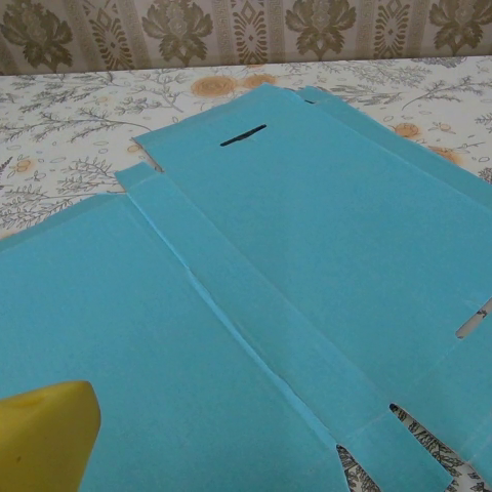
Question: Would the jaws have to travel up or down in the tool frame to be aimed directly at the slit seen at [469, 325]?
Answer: down

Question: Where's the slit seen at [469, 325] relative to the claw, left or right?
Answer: right

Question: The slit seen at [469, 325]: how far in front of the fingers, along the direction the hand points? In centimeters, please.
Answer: 8.6 cm

